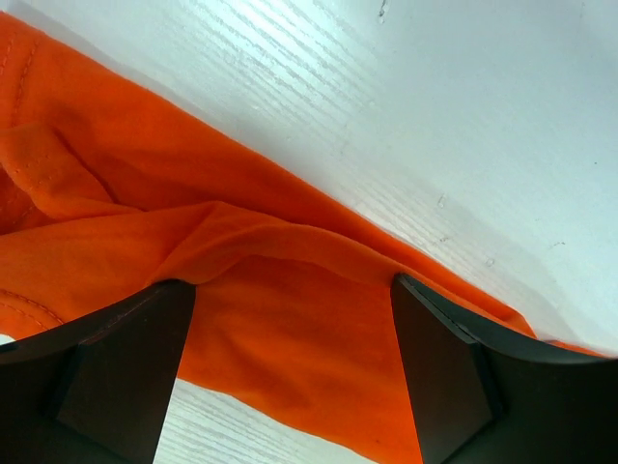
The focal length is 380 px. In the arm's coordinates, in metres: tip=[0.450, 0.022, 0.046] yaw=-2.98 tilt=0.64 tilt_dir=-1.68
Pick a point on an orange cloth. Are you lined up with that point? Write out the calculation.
Orange cloth: at (126, 195)
Spot straight below the gripper: (285, 267)
Error right in the image ~ -0.064 m
Error up in the image ~ 0.032 m
Image right, in the arm's axes = (cos(yaw), sin(yaw)) = (cos(-2.98), sin(-2.98)) = (-0.987, -0.161)
Image up, in the arm's axes = (-sin(yaw), cos(yaw)) = (0.161, -0.987)
Move = error right * image right + error up * image up = -0.064 * (-0.987, -0.161) + 0.032 * (0.161, -0.987) = (0.068, -0.021) m
Target = tip + move = (0.450, 0.022) + (0.068, -0.021) = (0.518, 0.001) m
Distance to move = sqrt(0.068**2 + (-0.021)**2) = 0.071 m
Lined up (within 0.02 m)? 0.071 >= 0.02, so no
